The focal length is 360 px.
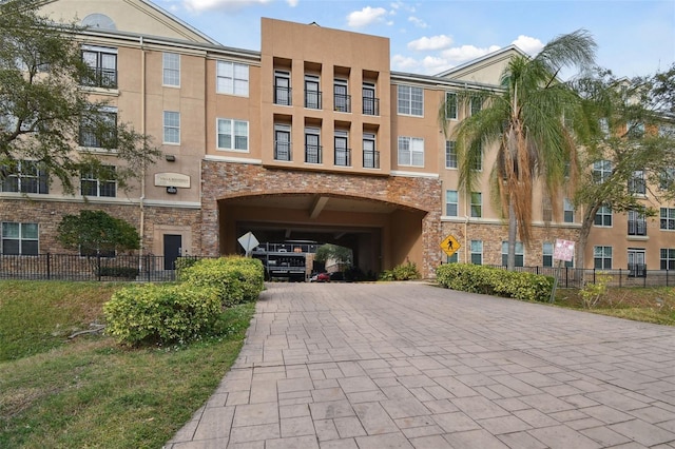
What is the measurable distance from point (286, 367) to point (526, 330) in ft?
15.6

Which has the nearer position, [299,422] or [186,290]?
[299,422]

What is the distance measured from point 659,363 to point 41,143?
19.1m

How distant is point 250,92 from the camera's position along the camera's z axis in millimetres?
18875

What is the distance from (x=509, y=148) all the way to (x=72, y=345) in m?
13.8

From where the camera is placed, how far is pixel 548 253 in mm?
23391

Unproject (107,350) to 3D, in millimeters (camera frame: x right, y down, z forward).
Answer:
(-3478, 1902, 5488)

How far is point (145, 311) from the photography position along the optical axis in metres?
5.34

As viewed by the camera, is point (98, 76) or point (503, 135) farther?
point (98, 76)

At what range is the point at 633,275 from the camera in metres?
24.6

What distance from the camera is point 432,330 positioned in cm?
678

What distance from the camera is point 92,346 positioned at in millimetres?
6133

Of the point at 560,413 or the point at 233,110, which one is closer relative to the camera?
the point at 560,413

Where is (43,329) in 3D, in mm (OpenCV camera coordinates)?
(-8027, 2868, 9938)

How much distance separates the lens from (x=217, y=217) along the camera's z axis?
59.7ft

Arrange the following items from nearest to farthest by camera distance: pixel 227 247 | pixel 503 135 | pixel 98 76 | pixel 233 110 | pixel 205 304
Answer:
pixel 205 304 → pixel 503 135 → pixel 98 76 → pixel 233 110 → pixel 227 247

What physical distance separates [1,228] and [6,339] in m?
9.34

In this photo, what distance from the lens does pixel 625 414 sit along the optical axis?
10.8 feet

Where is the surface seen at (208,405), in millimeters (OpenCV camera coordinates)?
(-1216, 1703, 3424)

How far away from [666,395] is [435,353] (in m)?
2.47

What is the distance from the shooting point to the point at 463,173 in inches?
551

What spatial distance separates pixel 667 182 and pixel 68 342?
977 inches

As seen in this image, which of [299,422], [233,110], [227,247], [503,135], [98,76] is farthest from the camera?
[227,247]
